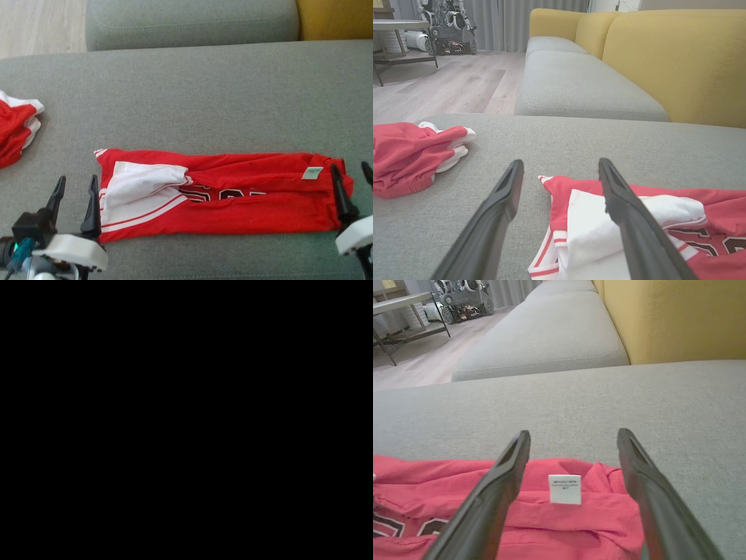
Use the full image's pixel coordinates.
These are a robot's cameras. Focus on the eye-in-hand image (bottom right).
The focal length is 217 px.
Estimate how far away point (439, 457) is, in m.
0.285
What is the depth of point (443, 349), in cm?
203.0
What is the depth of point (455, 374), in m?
0.669
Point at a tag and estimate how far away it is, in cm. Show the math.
Position in the image: (564, 489)
Endpoints: (549, 489), (580, 489)
Span in the image = 580 - 549 = 31 px
Actual span ≈ 2.6 cm
Distance = focal length × actual span / span in the image = 217 × 2.6 / 31 = 18.2 cm
